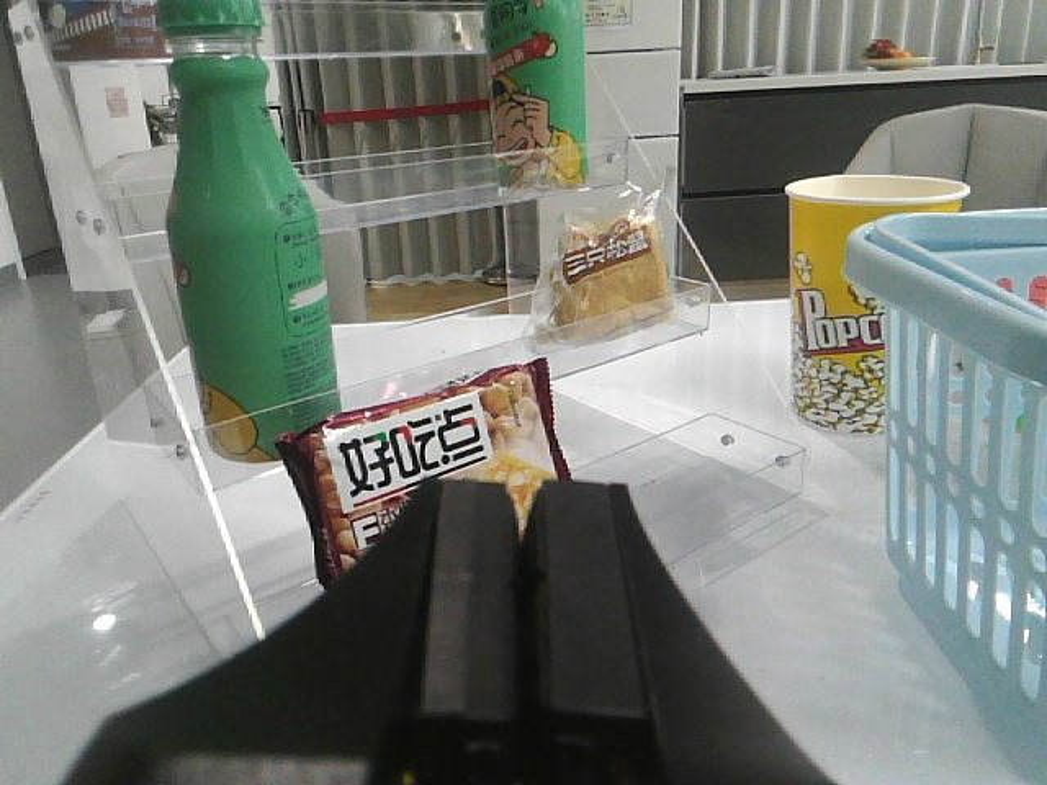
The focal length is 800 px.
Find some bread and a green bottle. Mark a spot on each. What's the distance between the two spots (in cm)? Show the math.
Bread: at (609, 270), depth ≈ 49.3 cm
Green bottle: at (247, 278), depth ≈ 35.2 cm
Offset in the image plane ≈ 17.4 cm
Depth offset = 49.3 − 35.2 = 14.1 cm
Distance = √(offset in the image plane² + depth offset²) = √(17.4² + 14.1²) = 22.4 cm
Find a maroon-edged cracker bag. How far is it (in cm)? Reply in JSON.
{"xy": [434, 466], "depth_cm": 37.2}
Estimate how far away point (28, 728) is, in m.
0.36
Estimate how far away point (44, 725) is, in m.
0.36
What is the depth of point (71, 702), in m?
0.38
